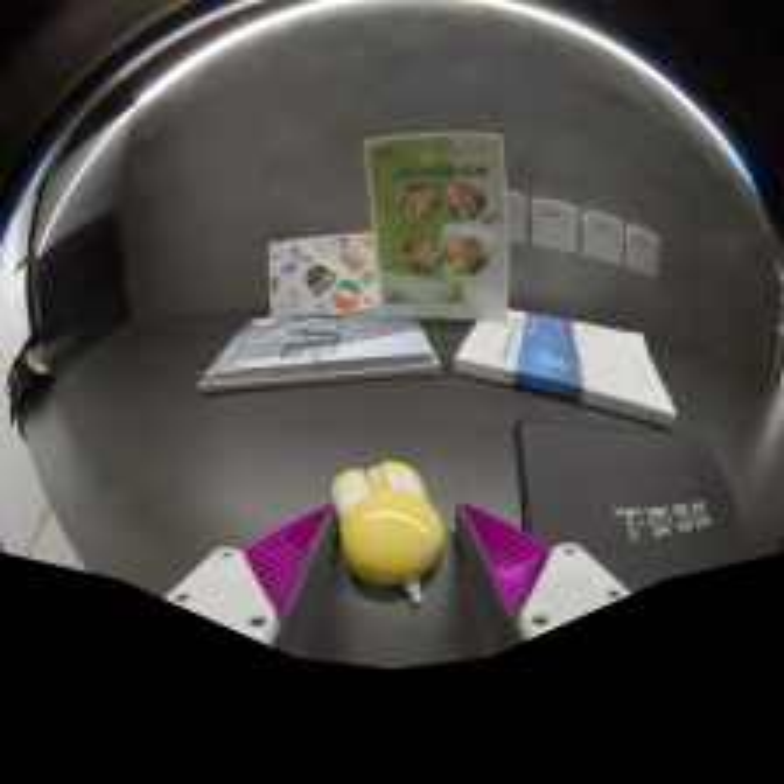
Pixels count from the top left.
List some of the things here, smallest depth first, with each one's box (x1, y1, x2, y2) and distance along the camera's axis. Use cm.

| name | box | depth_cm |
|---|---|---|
| yellow computer mouse | [332, 462, 444, 584] | 13.7 |
| white box with blue band | [455, 312, 676, 427] | 34.2 |
| green menu sign | [364, 133, 508, 318] | 39.5 |
| white wall socket | [584, 210, 623, 266] | 40.6 |
| gray and white book | [196, 312, 441, 392] | 41.9 |
| white wall socket | [532, 200, 578, 252] | 42.6 |
| white wall socket | [508, 192, 528, 245] | 42.7 |
| white card with stickers | [270, 231, 382, 318] | 52.8 |

